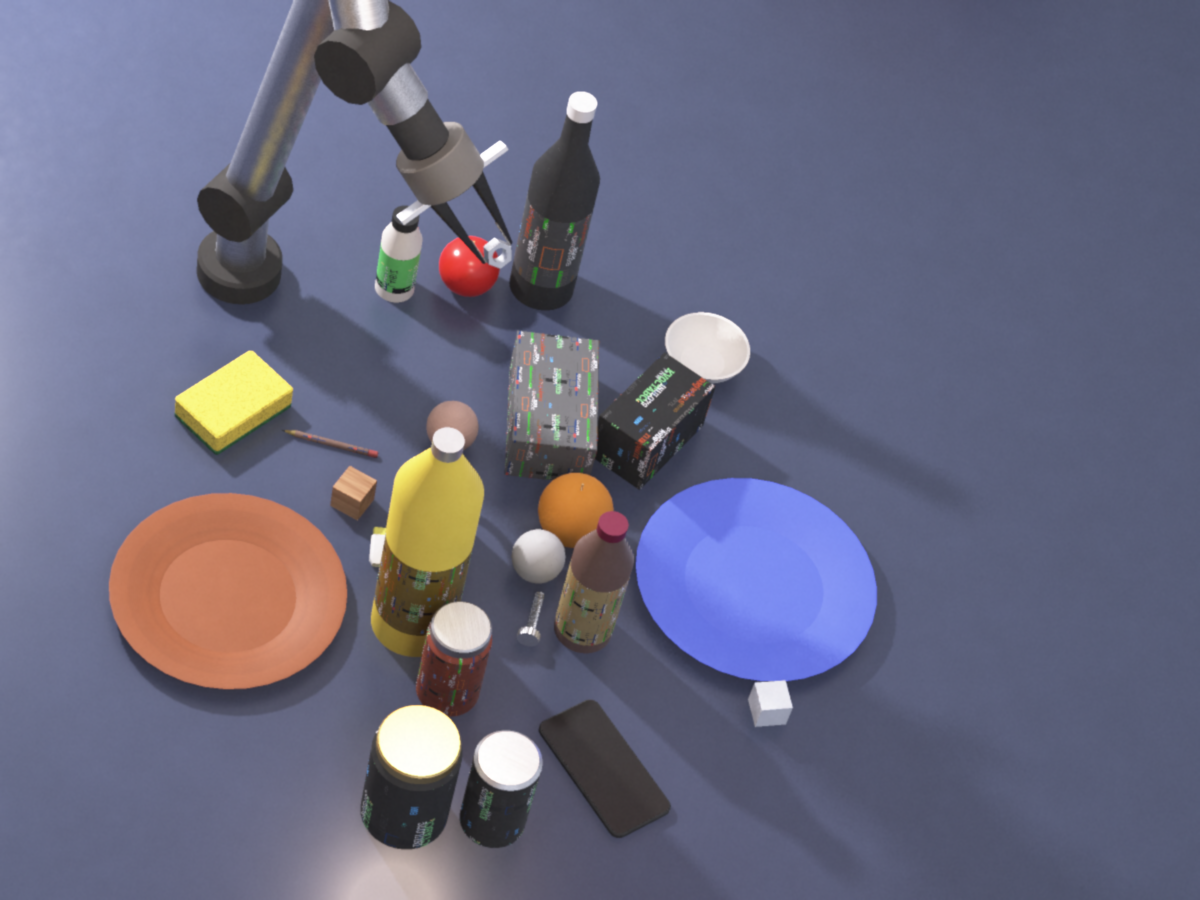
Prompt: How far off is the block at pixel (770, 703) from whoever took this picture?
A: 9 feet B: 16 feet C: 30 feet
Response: A

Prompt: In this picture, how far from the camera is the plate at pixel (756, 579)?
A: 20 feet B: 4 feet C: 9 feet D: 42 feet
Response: C

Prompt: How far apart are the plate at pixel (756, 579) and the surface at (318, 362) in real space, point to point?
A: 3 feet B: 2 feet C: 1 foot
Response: B

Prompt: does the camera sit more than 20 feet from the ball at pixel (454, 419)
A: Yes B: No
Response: B

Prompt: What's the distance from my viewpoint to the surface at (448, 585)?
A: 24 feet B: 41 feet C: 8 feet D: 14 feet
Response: C

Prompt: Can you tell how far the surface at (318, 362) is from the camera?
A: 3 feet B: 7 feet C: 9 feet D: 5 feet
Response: C

